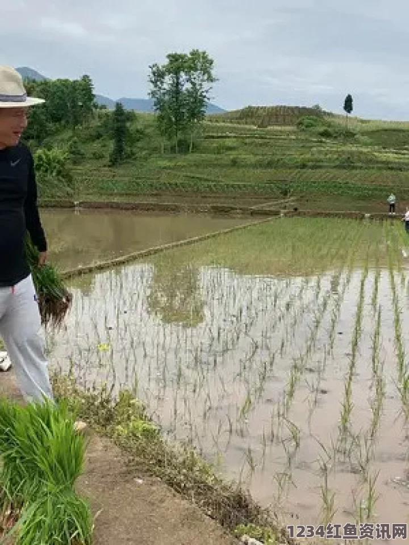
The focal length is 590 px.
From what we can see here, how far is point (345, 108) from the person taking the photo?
55062mm

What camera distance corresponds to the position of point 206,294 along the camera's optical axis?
8477mm

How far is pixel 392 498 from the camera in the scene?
10.3 feet

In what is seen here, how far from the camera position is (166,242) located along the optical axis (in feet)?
46.8

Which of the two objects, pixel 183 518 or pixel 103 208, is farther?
pixel 103 208

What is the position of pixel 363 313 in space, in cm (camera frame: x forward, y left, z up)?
(753, -202, -52)

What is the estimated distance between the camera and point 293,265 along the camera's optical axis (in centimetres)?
1117

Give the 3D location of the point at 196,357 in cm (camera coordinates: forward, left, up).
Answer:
(556, 7, -80)

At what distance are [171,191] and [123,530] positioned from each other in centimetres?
2523

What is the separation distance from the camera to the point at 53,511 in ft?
6.89

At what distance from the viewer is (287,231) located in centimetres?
1631

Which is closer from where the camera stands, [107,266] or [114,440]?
[114,440]

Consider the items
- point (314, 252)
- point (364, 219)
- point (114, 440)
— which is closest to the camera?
point (114, 440)

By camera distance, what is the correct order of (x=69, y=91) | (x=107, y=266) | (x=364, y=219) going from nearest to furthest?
(x=107, y=266) → (x=364, y=219) → (x=69, y=91)

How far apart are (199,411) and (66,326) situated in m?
2.85

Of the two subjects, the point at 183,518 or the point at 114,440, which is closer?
the point at 183,518

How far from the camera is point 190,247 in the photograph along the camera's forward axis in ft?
43.7

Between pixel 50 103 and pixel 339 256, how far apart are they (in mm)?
38764

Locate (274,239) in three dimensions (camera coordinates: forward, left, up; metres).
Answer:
(14.59, -1.72, 0.82)

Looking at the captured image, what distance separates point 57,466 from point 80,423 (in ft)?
3.81

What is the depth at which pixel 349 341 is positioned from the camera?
20.4ft

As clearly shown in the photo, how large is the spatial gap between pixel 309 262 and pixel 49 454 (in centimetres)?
982

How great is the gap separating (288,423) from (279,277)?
5.99 m
